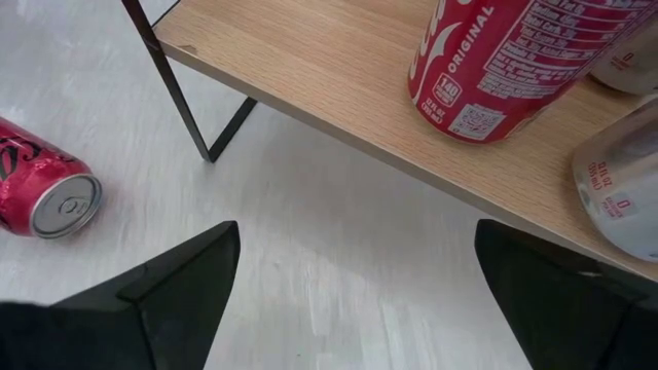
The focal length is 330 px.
* **Euclidean distance to the red cola can at (508, 50) from fingertips (centimeters):** 8.5
* **fingertip approach offset of the shelf board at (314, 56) (centimeters):** 9.7
* **end effector aim correction toward the silver can at (615, 158) (centimeters):** 11.1 right, 1.7 up
* **lateral and vertical fingertip move to the shelf board (centimeters):** 1.9 left, 5.8 up
